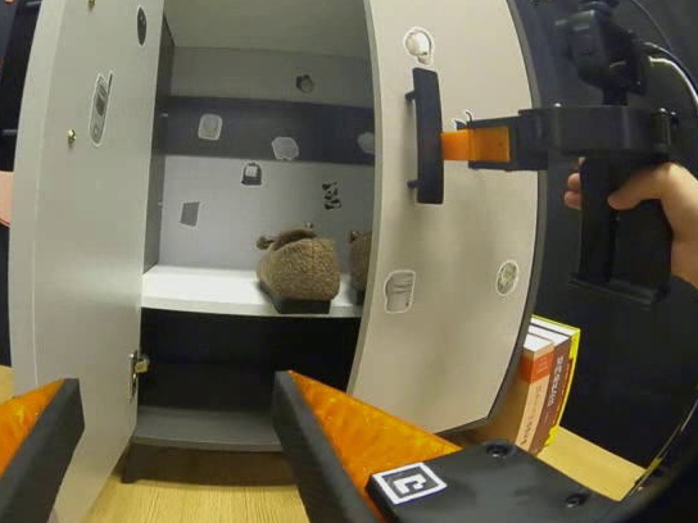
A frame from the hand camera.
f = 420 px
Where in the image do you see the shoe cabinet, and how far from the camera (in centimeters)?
(255, 113), 64.5cm
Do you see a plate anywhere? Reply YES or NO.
NO
